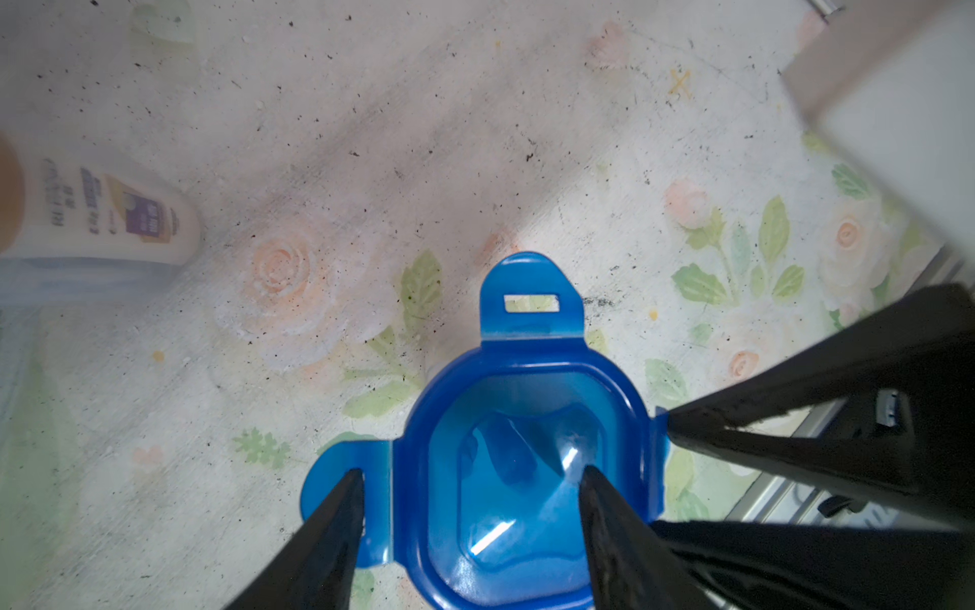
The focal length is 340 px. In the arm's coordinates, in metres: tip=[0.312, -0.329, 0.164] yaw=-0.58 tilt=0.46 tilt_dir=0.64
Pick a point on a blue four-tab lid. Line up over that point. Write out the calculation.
Blue four-tab lid: pixel (527, 464)
Where the gripper would land: (474, 480)
Gap right in the picture ≈ 0.016 m
Gap up in the picture ≈ 0.002 m
Picture right, in the arm's axes = (cos(yaw), sin(yaw)) = (cos(-0.58), sin(-0.58)) = (0.836, -0.548)
Picture up, in the arm's axes = (-sin(yaw), cos(yaw)) = (0.548, 0.836)
Move = gap right · picture right + gap up · picture up = 0.016 · (0.836, -0.548) + 0.002 · (0.548, 0.836) = (0.014, -0.007) m
New position = tip + move = (0.312, -0.329) + (0.014, -0.007) = (0.326, -0.336) m
Length of the move = √(0.014² + (-0.007)²) = 0.016 m
Already lined up (within 0.02 m)? 0.016 < 0.02, so yes
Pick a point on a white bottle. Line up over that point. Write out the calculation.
White bottle: pixel (100, 210)
Where the gripper would land: (474, 480)
Gap right in the picture ≈ -0.148 m
Gap up in the picture ≈ 0.084 m
Picture right, in the arm's axes = (cos(yaw), sin(yaw)) = (cos(-0.58), sin(-0.58)) = (0.836, -0.548)
Picture up, in the arm's axes = (-sin(yaw), cos(yaw)) = (0.548, 0.836)
Move = gap right · picture right + gap up · picture up = -0.148 · (0.836, -0.548) + 0.084 · (0.548, 0.836) = (-0.078, 0.151) m
New position = tip + move = (0.312, -0.329) + (-0.078, 0.151) = (0.234, -0.178) m
Length of the move = √((-0.078)² + 0.151²) = 0.170 m
Already lined up (within 0.02 m)? 0.170 ≥ 0.02, so no
